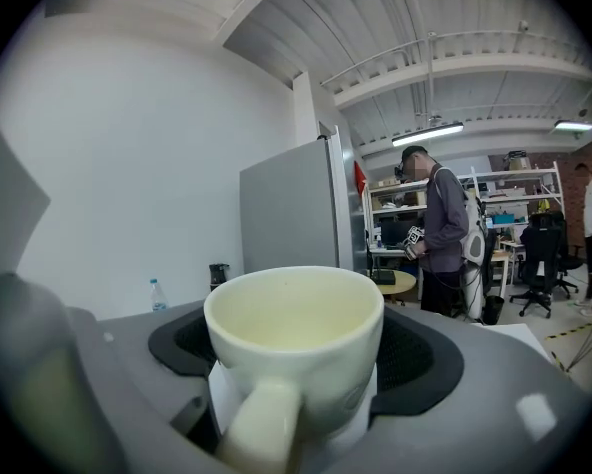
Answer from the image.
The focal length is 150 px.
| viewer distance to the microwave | not in the image |
